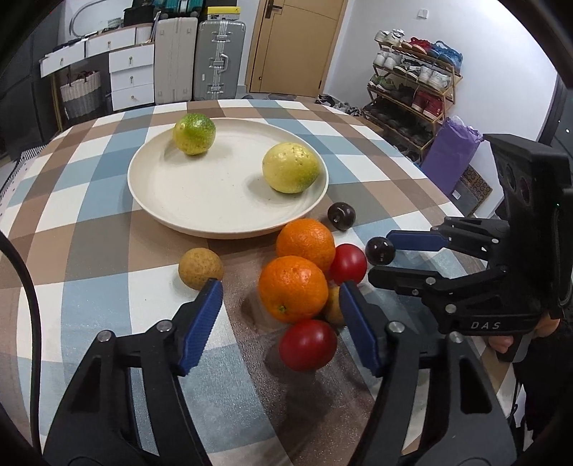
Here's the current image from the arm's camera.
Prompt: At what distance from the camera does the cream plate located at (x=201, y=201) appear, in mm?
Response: Its depth is about 211 millimeters.

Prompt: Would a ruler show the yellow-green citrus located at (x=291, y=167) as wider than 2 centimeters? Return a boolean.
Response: True

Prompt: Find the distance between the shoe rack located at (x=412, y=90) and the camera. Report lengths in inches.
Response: It's roughly 50.4 inches from the lens.

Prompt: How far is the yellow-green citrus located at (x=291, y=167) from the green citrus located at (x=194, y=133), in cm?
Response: Looks like 11.9 centimeters.

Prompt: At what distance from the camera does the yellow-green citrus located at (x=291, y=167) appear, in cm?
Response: It's about 20.9 centimeters away.

